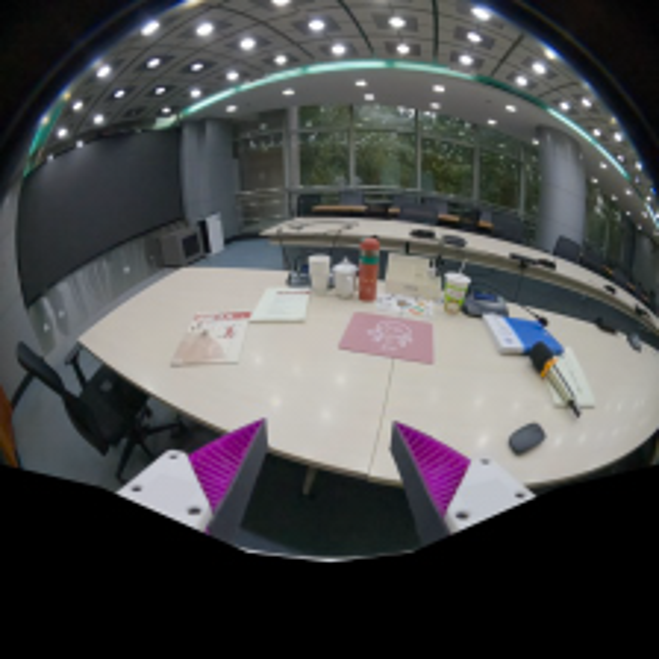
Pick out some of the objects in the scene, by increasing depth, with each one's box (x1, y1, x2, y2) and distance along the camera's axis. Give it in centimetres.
blue book: [482, 315, 565, 356], 69.3 cm
red and white magazine: [171, 312, 250, 368], 74.7 cm
pink mouse pad: [338, 312, 432, 365], 75.6 cm
white cup: [444, 274, 471, 315], 77.7 cm
red bottle: [359, 238, 380, 303], 85.1 cm
white teapot: [332, 259, 359, 300], 90.3 cm
white cup: [309, 256, 330, 294], 90.8 cm
black office chair: [491, 212, 524, 244], 260.1 cm
black office chair: [400, 203, 438, 227], 261.4 cm
black office chair: [456, 209, 480, 232], 265.9 cm
black office chair: [365, 203, 391, 221], 278.0 cm
black office chair: [338, 191, 365, 206], 425.2 cm
black office chair: [297, 194, 321, 218], 457.7 cm

